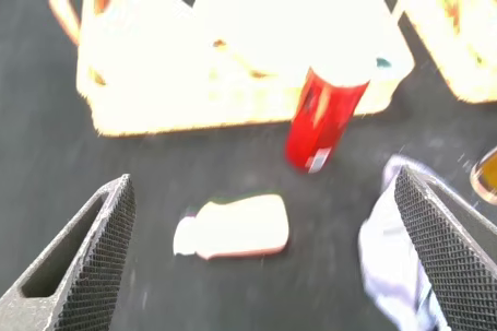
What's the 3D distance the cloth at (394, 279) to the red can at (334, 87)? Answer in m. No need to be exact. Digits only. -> 0.19
